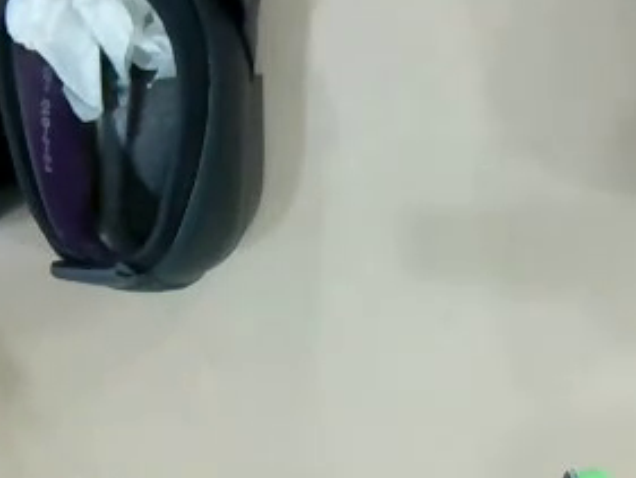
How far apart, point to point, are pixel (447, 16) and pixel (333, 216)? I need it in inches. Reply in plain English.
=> About 3.6 inches, straight-line.
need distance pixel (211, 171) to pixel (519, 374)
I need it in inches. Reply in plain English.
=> About 6.3 inches apart.
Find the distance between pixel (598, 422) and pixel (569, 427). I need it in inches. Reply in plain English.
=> The distance is about 0.5 inches.
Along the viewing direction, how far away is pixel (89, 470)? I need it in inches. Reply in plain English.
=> That's 15.2 inches.
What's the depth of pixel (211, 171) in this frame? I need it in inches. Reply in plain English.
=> Maybe 10.3 inches.
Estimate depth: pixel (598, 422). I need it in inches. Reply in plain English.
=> That's 13.1 inches.
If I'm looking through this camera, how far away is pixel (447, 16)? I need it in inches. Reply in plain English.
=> 12.0 inches or so.
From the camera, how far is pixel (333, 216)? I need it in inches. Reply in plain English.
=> 13.1 inches.
